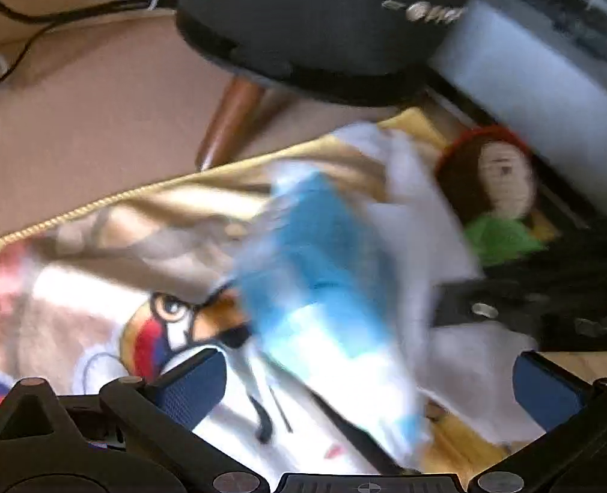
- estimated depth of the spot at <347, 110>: 349 millimetres
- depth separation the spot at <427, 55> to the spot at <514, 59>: 64 millimetres
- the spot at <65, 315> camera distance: 178 millimetres
